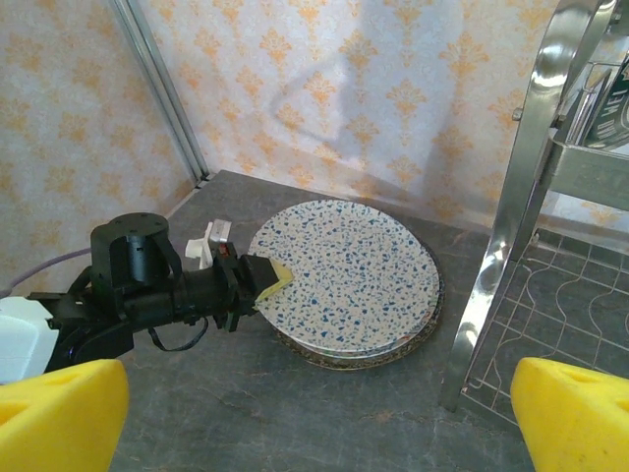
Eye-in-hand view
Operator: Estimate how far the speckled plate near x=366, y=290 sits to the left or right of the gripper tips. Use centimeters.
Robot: Right: 6.3 cm.
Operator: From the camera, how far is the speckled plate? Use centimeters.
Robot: 51.3 cm.
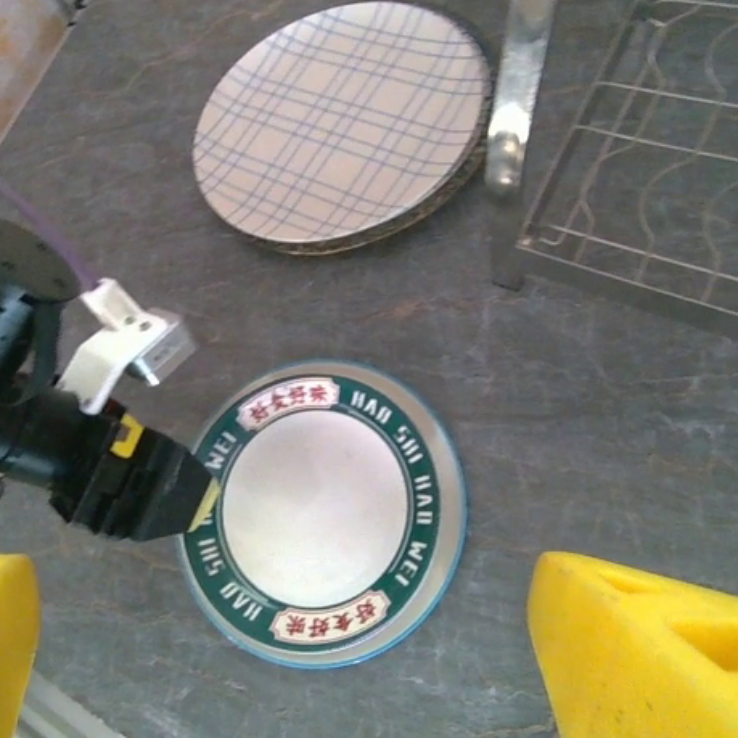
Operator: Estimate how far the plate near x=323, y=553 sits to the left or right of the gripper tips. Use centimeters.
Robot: Right: 2.8 cm.
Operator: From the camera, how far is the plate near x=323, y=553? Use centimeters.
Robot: 42.2 cm.
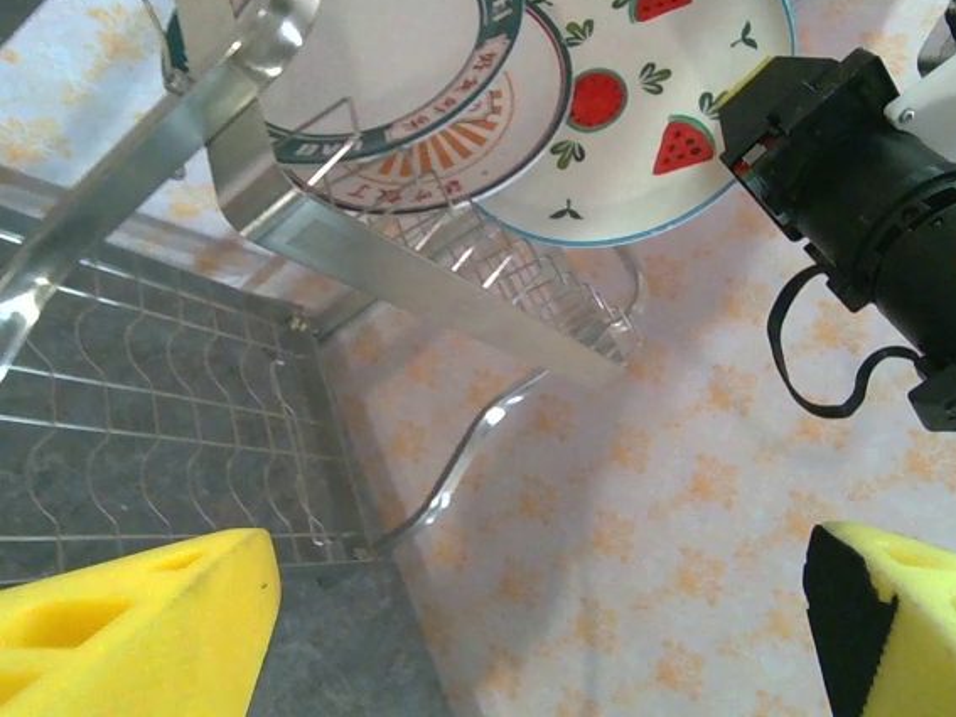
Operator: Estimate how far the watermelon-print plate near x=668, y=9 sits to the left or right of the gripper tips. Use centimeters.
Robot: Right: 7.3 cm.
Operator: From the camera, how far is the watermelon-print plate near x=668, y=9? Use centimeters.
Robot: 38.3 cm.
